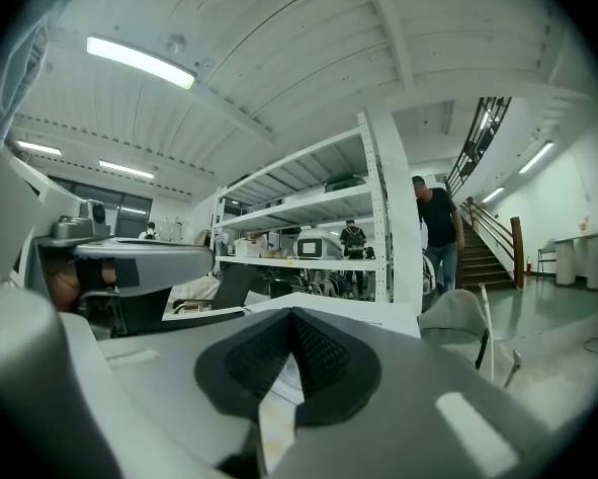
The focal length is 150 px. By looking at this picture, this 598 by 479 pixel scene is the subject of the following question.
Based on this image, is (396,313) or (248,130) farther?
(248,130)

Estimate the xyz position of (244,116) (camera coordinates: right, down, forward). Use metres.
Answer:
(-0.698, -1.564, 1.561)

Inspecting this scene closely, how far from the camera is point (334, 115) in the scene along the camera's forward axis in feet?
5.138

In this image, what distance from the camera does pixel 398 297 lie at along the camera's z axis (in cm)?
94.3

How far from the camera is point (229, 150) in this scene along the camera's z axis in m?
2.327

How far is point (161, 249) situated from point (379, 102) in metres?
1.974

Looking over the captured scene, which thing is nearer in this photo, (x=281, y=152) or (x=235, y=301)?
(x=235, y=301)

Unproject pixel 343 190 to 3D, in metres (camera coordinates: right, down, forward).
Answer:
(0.261, -0.283, 0.849)

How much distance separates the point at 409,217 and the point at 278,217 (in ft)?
3.551

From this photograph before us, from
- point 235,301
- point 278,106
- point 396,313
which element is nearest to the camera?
point 396,313

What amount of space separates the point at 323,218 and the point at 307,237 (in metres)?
0.395

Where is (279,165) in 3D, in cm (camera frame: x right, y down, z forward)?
(-16.4, -63.2, 121.8)

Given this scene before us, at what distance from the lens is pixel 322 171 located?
1369mm

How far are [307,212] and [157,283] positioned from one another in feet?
4.027

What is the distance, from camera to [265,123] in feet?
5.854

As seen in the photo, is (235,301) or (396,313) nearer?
(396,313)

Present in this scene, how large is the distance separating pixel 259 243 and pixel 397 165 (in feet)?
5.875

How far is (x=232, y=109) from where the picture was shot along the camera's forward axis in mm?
1403

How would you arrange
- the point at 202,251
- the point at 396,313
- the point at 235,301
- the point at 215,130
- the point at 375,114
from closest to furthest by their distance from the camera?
the point at 202,251, the point at 396,313, the point at 235,301, the point at 375,114, the point at 215,130

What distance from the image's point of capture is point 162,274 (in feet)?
0.261

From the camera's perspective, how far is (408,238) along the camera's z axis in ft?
3.130

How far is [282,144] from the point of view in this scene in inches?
80.75

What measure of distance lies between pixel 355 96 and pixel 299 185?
4.179 feet
